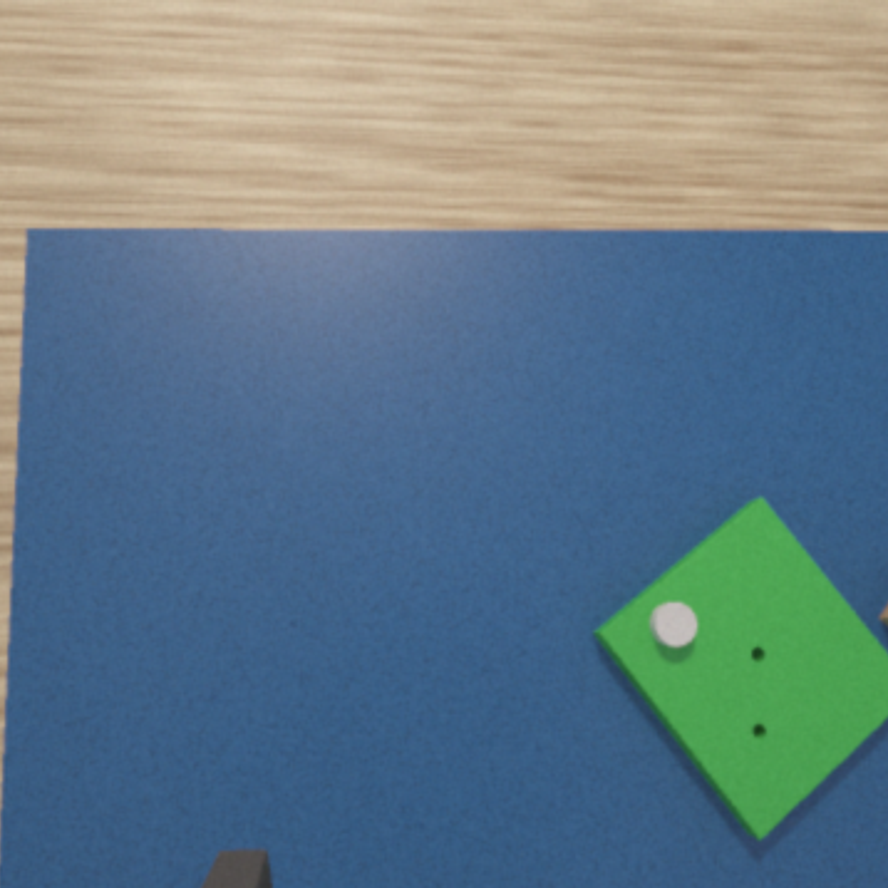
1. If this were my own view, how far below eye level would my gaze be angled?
~77 degrees
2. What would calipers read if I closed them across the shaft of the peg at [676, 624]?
~0.6 inches
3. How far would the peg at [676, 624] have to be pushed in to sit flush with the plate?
~0.3 inches
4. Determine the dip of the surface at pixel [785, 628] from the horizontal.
~0 degrees
